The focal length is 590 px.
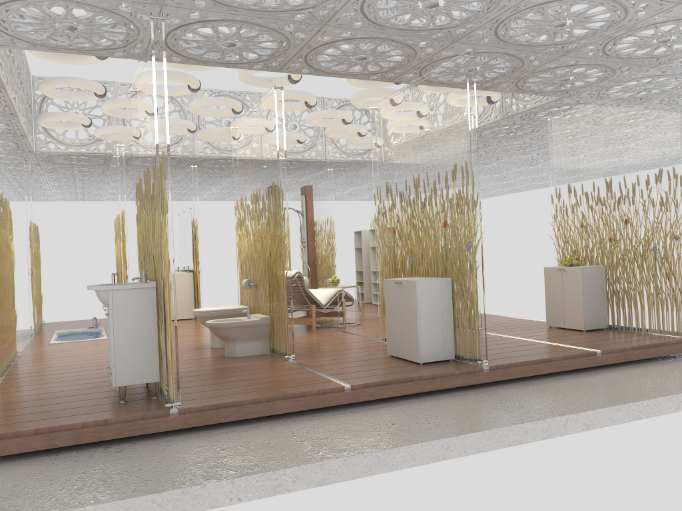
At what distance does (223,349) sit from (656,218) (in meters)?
4.78

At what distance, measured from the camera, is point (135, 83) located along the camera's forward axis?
503 centimetres

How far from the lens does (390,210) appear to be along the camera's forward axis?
20.3 feet

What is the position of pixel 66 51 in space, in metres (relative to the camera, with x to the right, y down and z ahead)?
(-2.32, -1.73, 5.00)

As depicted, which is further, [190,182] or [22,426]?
[190,182]

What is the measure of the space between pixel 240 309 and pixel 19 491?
3.70m

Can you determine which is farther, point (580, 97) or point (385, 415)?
point (580, 97)

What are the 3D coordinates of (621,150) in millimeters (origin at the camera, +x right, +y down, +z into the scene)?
(3084, -1153, 6489)

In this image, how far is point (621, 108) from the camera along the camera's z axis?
6478 millimetres

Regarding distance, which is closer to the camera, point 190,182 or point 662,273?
point 662,273

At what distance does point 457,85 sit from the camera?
500 cm

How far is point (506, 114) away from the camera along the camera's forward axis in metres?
8.32

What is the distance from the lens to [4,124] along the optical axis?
6.10 metres

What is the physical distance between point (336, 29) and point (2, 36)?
2.61m

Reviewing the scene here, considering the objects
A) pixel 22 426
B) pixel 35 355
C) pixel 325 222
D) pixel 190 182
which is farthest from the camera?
pixel 325 222

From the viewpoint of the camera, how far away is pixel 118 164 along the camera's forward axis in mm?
7932

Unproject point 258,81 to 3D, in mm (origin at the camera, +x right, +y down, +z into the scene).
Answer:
(-959, -2030, 6885)

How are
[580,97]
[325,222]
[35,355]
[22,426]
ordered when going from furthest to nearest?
[325,222]
[580,97]
[35,355]
[22,426]

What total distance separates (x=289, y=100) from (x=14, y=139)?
15.4 ft

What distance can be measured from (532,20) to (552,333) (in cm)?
340

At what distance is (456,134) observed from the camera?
199 inches

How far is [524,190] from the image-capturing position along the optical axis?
1848cm

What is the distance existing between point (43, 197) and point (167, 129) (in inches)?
509
